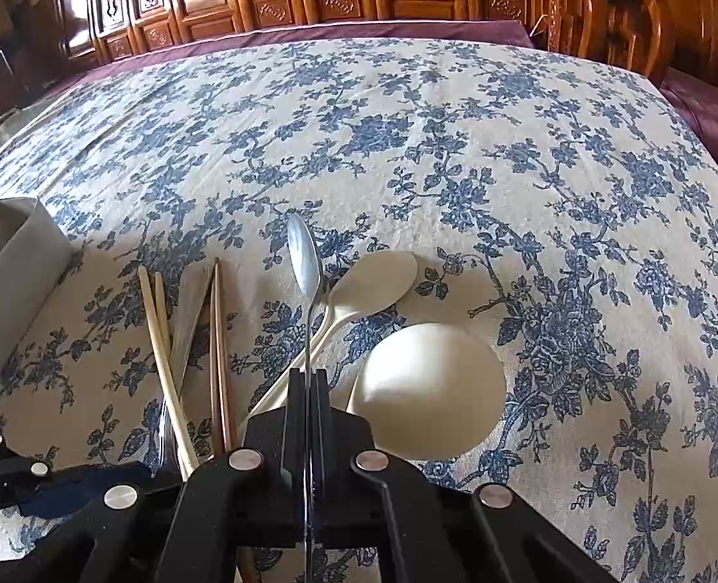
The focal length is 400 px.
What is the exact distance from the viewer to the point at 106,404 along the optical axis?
16.8cm

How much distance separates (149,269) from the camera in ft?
0.743

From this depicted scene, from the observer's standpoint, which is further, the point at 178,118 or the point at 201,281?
the point at 178,118

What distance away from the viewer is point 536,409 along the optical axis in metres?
0.155

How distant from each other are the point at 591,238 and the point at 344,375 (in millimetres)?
170

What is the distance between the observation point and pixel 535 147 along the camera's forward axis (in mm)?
276

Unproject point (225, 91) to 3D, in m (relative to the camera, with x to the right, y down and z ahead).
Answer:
(-0.150, -0.236, 0.402)

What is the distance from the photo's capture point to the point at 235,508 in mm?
66

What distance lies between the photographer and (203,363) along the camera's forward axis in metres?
0.182

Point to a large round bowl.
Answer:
(431, 391)

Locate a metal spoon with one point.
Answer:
(306, 263)

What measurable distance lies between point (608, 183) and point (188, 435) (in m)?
0.312

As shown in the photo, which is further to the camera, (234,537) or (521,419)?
(521,419)

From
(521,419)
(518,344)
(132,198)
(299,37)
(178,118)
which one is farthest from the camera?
(299,37)

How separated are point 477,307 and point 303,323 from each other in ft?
0.283

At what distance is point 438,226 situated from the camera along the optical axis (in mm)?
228

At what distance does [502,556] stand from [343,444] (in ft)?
0.148

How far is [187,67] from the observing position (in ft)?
1.659

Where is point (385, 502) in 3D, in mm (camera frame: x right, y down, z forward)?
(6, 42, 70)
